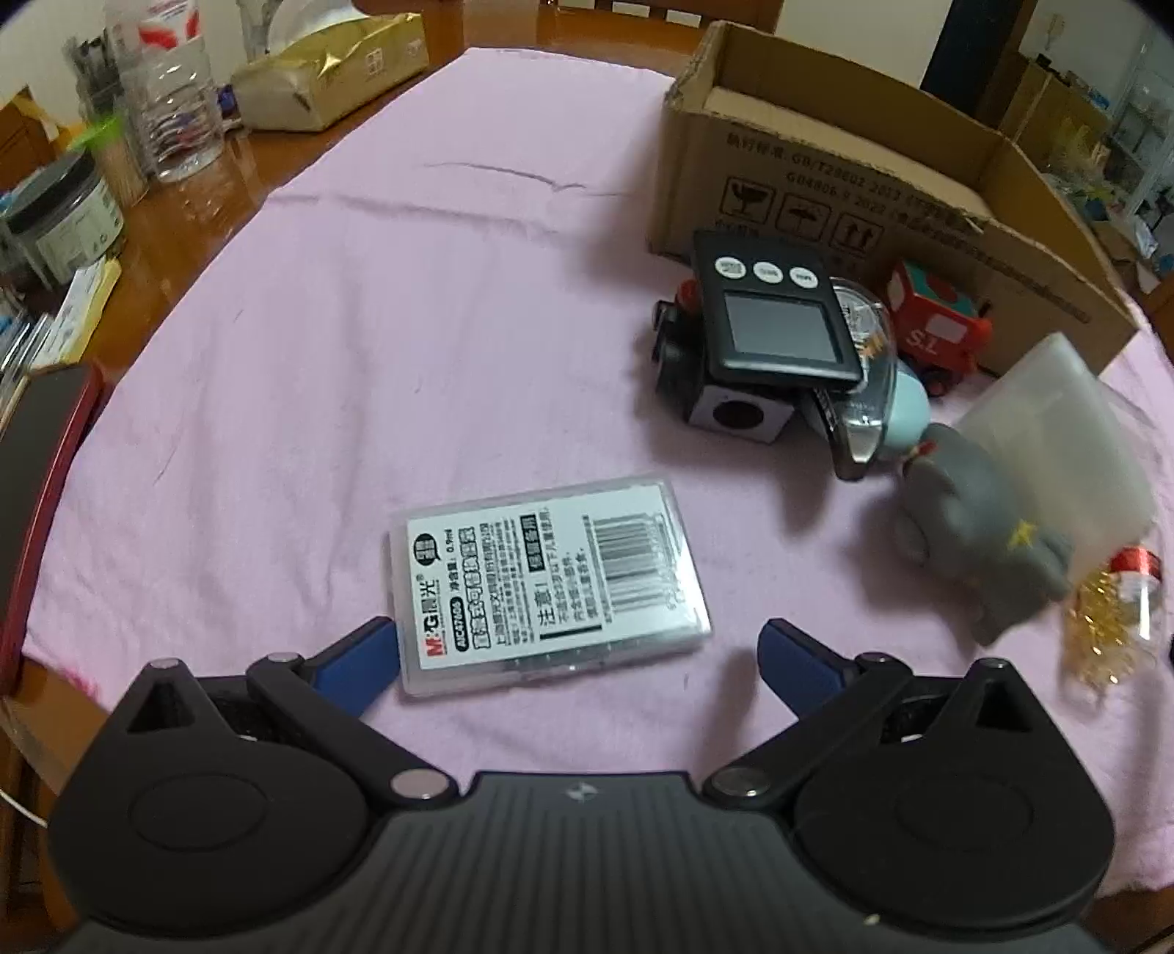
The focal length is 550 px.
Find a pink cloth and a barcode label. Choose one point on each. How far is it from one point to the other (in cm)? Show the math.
Pink cloth: at (367, 330), depth ~ 20.3 cm
Barcode label: at (549, 580), depth ~ 15.3 cm
Offset across the image ~ 11.9 cm
Depth offset = 20.3 - 15.3 = 5.0 cm
Total distance = sqrt(offset across the image**2 + depth offset**2) = sqrt(11.9**2 + 5.0**2) = 12.9 cm
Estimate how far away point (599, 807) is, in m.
0.056
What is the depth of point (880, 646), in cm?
15.8
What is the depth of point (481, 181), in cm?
25.6
